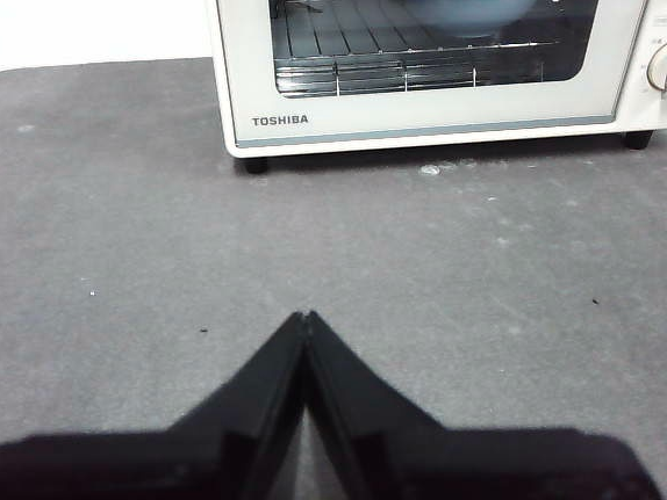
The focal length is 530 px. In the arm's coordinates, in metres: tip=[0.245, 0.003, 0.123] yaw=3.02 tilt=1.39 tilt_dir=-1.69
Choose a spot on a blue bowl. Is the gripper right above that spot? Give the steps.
Blue bowl: at (466, 0)
Spot straight below the gripper: below the picture
Error right in the picture ≈ 0.109 m
Error up in the picture ≈ 0.289 m
Picture right, in the arm's axes = (cos(yaw), sin(yaw)) = (cos(3.02), sin(3.02)) = (-0.993, 0.121)
Picture up, in the arm's axes = (-sin(yaw), cos(yaw)) = (-0.121, -0.993)
Move = error right * picture right + error up * picture up = 0.109 * (-0.993, 0.121) + 0.289 * (-0.121, -0.993) = (-0.143, -0.274) m
Target = tip + move = (0.245, 0.003) + (-0.143, -0.274) = (0.102, -0.271) m
Distance to move = sqrt((-0.143)^2 + (-0.274)^2) = 0.309 m
Lined up (within 0.02 m)? 0.309 >= 0.02, so no
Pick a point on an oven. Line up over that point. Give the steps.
Oven: at (430, 21)
Spot straight below the gripper: below the picture
Error right in the picture ≈ 0.086 m
Error up in the picture ≈ 0.290 m
Picture right, in the arm's axes = (cos(yaw), sin(yaw)) = (cos(3.02), sin(3.02)) = (-0.993, 0.121)
Picture up, in the arm's axes = (-sin(yaw), cos(yaw)) = (-0.121, -0.993)
Move = error right * picture right + error up * picture up = 0.086 * (-0.993, 0.121) + 0.290 * (-0.121, -0.993) = (-0.120, -0.278) m
Target = tip + move = (0.245, 0.003) + (-0.120, -0.278) = (0.125, -0.275) m
Distance to move = sqrt((-0.120)^2 + (-0.278)^2) = 0.303 m
Lined up to begin with (within 0.02 m)? 0.303 >= 0.02, so no
